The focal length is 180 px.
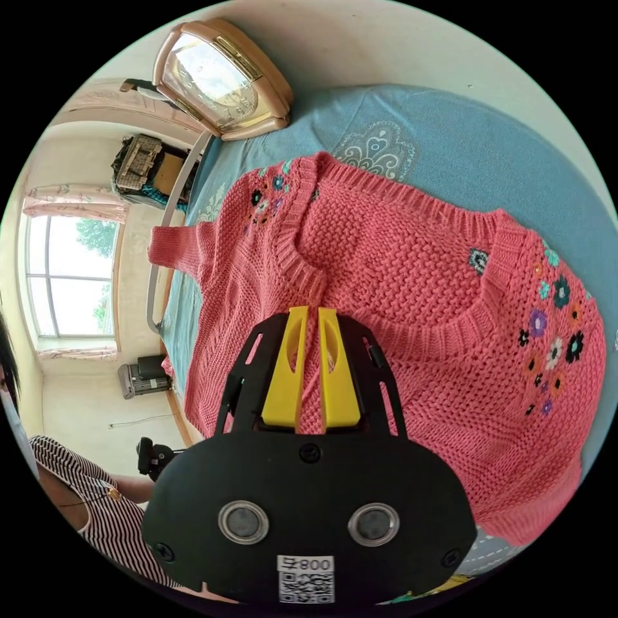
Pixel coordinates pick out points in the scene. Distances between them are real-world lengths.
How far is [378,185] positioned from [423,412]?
8.12 inches

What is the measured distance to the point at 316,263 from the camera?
0.576 feet

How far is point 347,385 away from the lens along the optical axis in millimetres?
71

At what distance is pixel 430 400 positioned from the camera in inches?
4.61

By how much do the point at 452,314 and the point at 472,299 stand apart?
0.02 m

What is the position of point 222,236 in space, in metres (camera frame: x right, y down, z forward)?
(-0.149, -0.127, 0.263)

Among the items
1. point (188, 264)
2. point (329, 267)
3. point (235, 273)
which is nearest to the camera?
point (329, 267)

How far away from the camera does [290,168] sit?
187 millimetres

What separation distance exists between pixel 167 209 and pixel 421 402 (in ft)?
2.36

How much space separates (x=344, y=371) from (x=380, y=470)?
0.04 meters

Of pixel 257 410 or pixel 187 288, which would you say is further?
pixel 187 288

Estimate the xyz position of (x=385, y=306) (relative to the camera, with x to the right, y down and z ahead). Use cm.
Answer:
(6.2, -0.6, 14.6)

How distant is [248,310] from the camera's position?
9.62 inches

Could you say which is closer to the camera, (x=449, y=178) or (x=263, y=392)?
(x=263, y=392)

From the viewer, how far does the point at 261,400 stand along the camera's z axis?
2.53 inches

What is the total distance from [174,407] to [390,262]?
3.77 meters

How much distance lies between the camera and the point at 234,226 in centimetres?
25.9

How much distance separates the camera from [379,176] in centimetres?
14.0

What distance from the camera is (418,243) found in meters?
0.12

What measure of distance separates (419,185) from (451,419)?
0.668ft

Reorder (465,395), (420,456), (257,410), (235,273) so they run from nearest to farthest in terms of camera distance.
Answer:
1. (420,456)
2. (257,410)
3. (465,395)
4. (235,273)

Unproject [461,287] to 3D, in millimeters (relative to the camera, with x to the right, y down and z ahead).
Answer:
(112, -20, 107)
